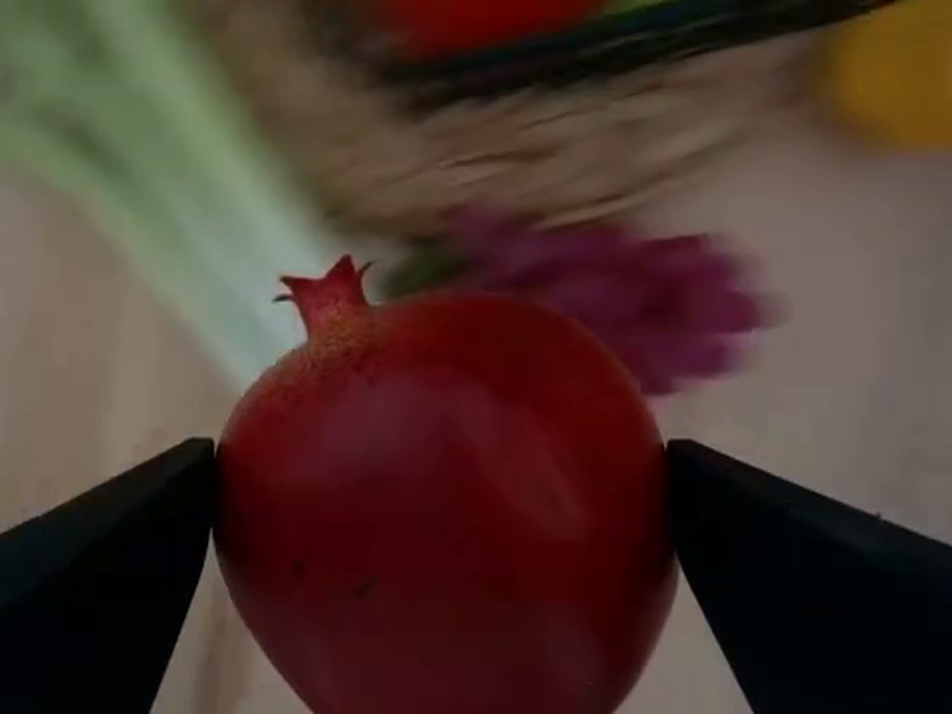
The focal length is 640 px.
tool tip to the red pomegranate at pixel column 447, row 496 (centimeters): 2.8
